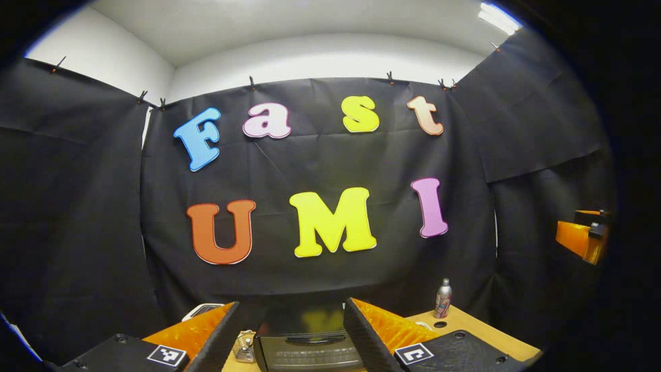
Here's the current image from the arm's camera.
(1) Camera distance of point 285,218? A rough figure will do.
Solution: 83 centimetres
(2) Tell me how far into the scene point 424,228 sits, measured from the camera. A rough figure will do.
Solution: 86 centimetres
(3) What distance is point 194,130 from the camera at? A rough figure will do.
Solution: 88 centimetres
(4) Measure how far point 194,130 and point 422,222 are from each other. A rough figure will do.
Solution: 116 centimetres
